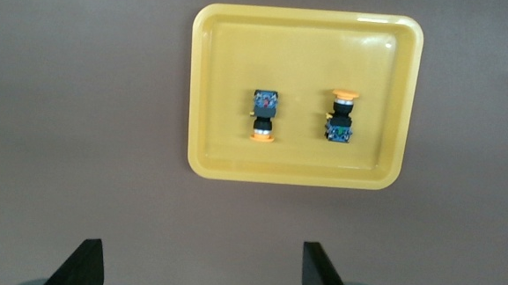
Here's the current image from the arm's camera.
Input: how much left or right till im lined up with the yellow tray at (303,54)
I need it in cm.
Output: Right: 12.9 cm
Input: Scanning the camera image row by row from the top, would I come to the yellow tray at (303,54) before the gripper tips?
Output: Yes
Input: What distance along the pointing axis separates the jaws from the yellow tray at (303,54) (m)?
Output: 0.375 m
